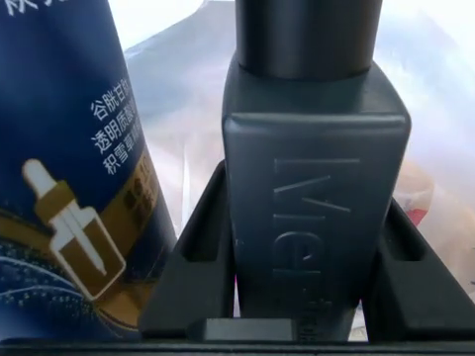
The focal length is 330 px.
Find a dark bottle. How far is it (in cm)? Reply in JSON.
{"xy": [317, 122], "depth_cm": 5.5}
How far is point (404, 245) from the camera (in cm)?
8.6
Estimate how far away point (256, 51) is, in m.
0.062
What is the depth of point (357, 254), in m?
0.074
